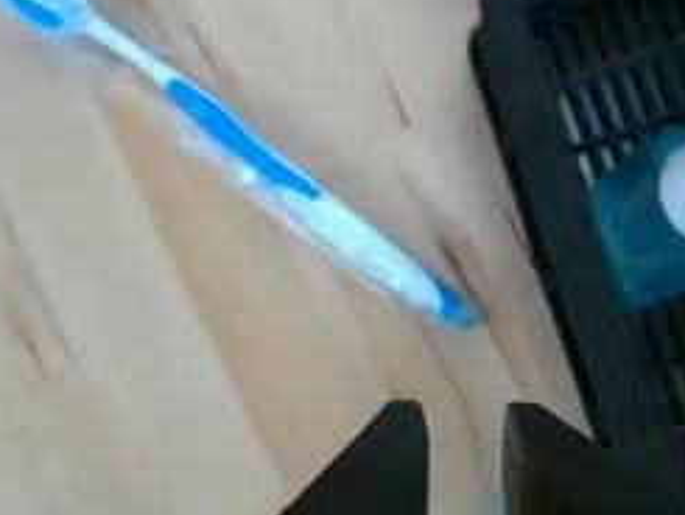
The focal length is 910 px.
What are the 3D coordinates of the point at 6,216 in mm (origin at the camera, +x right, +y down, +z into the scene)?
(-109, -13, 301)

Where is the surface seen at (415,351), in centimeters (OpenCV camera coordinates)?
(2.3, 2.9, 28.0)

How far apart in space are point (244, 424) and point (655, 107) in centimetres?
15.8

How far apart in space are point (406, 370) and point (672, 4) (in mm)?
137

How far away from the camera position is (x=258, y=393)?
0.938ft

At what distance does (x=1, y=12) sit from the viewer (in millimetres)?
305

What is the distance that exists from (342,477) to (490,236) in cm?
20.3

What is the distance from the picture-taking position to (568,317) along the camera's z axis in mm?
262

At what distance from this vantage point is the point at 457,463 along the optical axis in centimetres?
27.6

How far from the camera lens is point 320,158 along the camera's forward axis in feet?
0.94

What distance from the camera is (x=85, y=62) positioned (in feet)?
0.98

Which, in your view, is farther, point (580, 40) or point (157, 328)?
point (157, 328)

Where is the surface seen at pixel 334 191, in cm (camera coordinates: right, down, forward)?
(-0.2, -2.0, 28.6)

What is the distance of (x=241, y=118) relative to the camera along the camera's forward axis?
29.1 cm

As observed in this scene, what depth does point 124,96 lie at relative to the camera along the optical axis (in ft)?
0.97

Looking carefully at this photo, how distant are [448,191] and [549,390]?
68 millimetres

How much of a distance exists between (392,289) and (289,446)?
59mm

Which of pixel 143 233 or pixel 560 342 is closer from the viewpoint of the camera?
pixel 560 342

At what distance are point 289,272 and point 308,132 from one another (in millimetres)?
44

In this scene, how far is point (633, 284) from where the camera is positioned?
21.2 centimetres

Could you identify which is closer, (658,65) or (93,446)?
(658,65)
